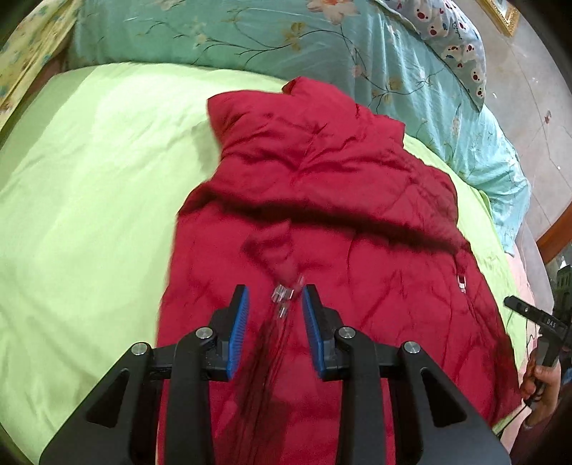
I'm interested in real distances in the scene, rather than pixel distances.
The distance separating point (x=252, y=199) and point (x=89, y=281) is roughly 6.4 inches.
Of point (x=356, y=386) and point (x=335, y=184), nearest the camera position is point (x=356, y=386).
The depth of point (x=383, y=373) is 2.5 inches.
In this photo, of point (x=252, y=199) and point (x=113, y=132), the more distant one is point (x=113, y=132).
